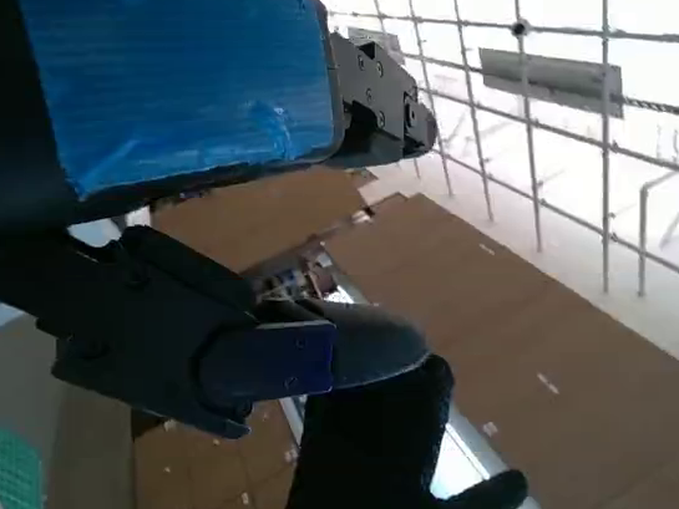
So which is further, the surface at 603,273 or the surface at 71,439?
surface at 603,273

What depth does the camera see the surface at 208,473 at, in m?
2.31

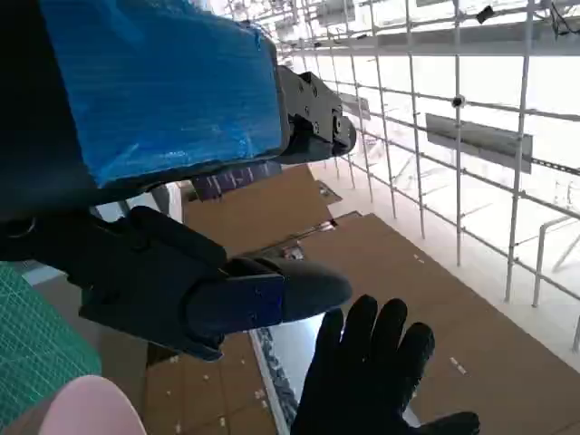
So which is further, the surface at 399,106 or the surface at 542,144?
surface at 399,106

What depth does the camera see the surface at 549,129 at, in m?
2.41

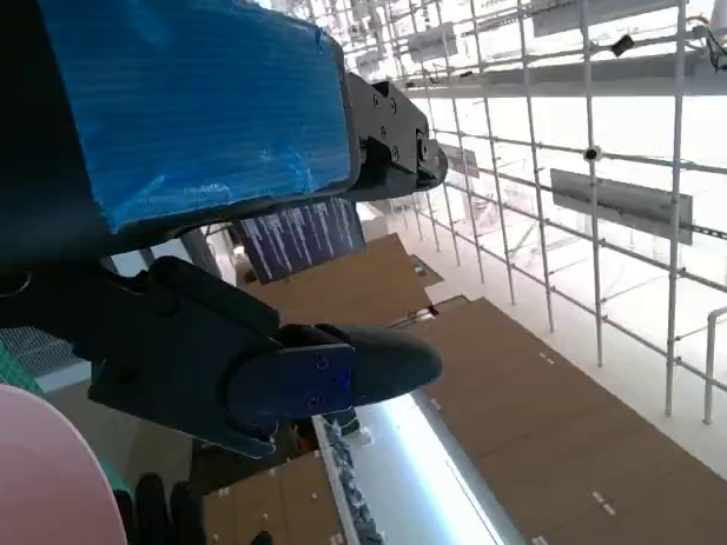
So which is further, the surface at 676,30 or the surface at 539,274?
surface at 539,274

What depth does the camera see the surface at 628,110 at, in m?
2.71

